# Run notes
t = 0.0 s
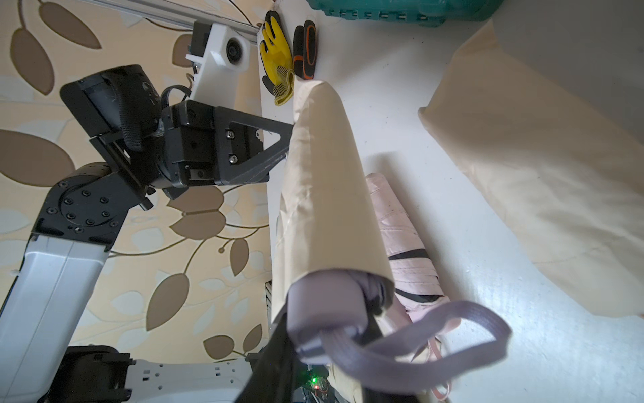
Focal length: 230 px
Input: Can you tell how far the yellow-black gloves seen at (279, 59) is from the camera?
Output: ~45.2 centimetres
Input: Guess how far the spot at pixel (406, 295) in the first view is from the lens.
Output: ~22.1 centimetres
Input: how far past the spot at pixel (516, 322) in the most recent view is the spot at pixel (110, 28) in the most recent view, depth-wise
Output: ~35.4 centimetres
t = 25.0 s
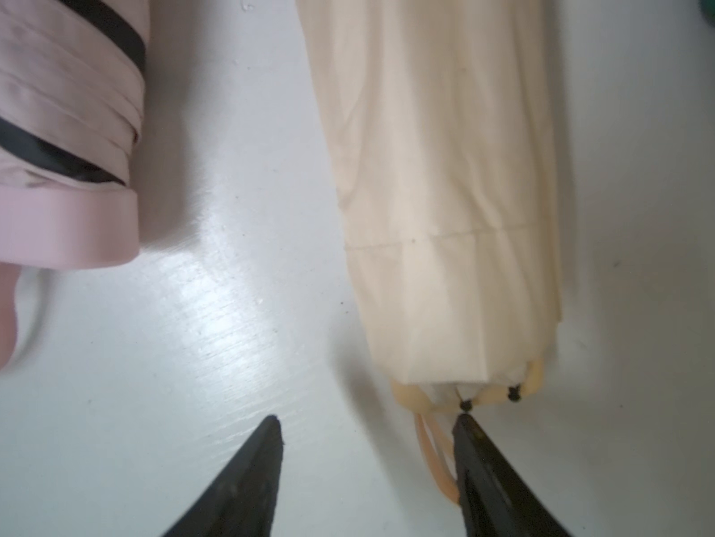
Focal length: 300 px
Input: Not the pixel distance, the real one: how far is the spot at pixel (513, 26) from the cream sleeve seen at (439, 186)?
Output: ~5.0 centimetres
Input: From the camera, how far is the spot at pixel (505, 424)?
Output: ~13.2 centimetres
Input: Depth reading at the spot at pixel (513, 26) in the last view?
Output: ~8.2 centimetres
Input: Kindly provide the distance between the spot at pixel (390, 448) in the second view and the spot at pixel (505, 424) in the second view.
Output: ~5.1 centimetres
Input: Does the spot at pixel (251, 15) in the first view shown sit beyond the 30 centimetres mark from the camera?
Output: yes
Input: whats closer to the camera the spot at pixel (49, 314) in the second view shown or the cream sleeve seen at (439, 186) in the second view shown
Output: the cream sleeve seen at (439, 186) in the second view shown
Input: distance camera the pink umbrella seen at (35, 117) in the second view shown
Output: ~8.1 centimetres
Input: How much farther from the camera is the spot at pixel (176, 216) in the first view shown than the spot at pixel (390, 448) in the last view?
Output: 49.7 centimetres
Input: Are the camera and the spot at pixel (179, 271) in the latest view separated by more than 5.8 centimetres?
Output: yes
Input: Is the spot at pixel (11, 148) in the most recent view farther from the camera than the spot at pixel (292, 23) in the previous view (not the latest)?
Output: no
